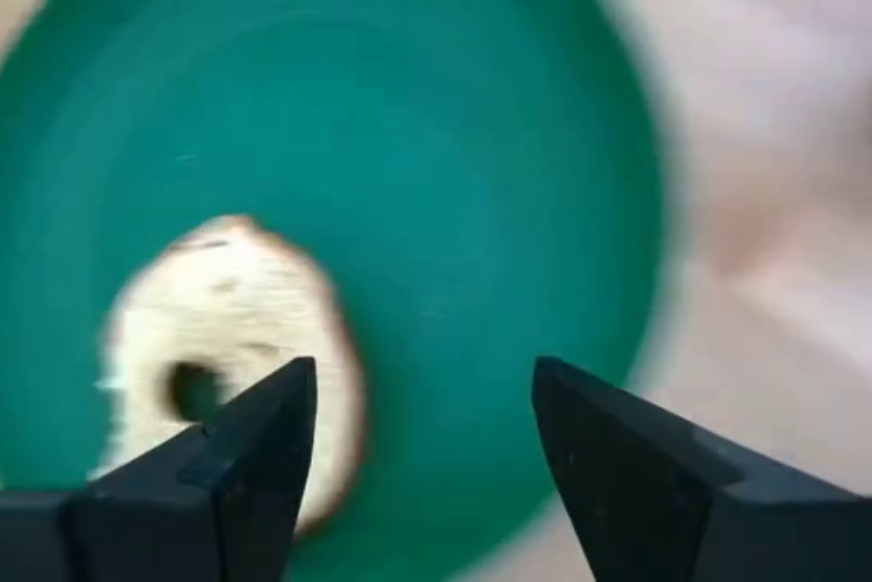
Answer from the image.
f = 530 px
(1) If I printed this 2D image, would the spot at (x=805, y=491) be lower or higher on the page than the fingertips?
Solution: lower
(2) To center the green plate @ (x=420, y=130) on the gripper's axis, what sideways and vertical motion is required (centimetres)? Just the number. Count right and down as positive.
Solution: (0.4, -4.2)
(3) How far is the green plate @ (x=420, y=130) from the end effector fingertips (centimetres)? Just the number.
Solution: 11.5
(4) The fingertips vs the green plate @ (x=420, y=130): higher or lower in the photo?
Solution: lower
